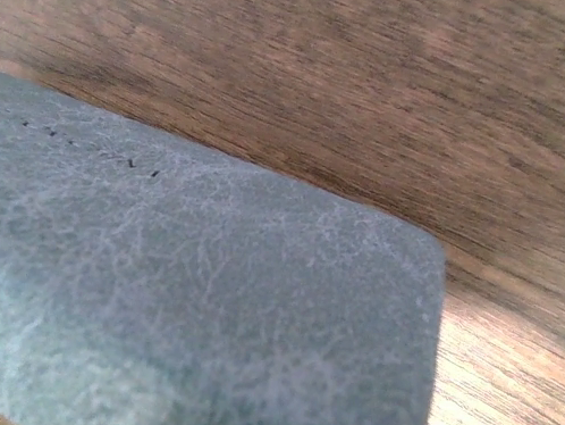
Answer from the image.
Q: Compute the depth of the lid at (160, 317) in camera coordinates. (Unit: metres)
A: Depth: 0.057 m.
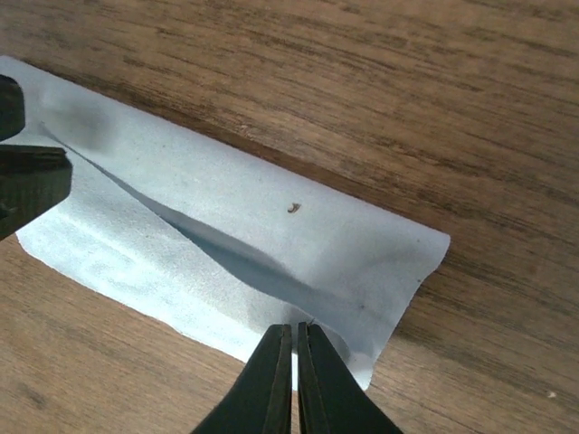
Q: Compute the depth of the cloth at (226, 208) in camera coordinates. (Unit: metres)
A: Depth: 0.099 m.
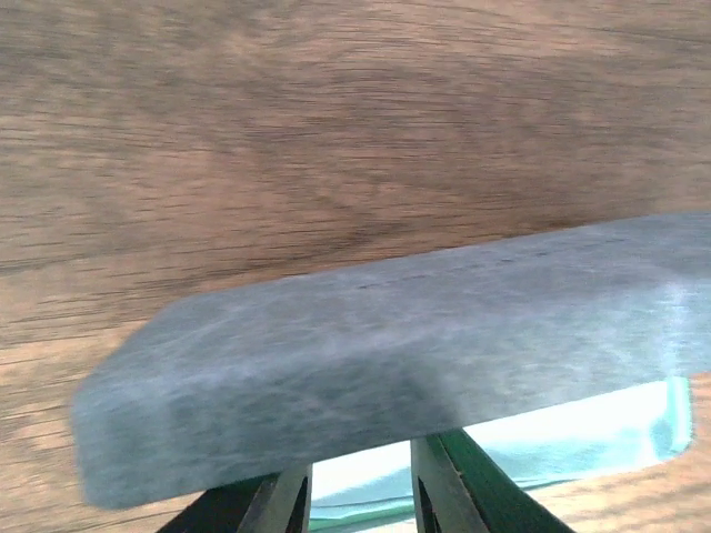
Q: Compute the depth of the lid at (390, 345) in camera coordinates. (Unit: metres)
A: Depth: 0.062 m.
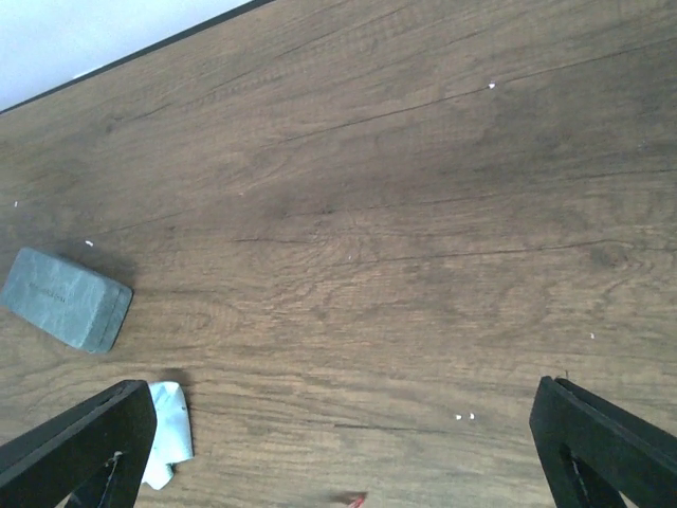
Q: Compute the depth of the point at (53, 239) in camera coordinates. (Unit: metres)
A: Depth: 0.480 m.
